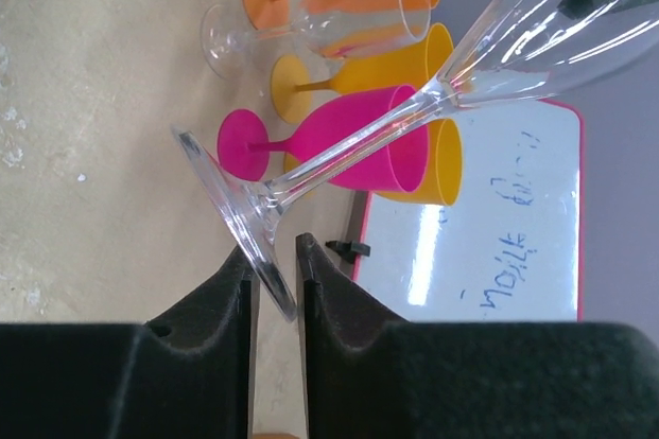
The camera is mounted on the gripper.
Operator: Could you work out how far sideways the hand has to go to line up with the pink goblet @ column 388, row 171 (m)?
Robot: About 0.076 m to the right.
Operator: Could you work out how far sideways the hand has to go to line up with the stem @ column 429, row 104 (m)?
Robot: About 0.050 m to the right.
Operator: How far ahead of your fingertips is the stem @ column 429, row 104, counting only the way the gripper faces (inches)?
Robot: I'd say 1.4 in.
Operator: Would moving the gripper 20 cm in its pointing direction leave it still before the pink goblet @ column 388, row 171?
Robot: No.
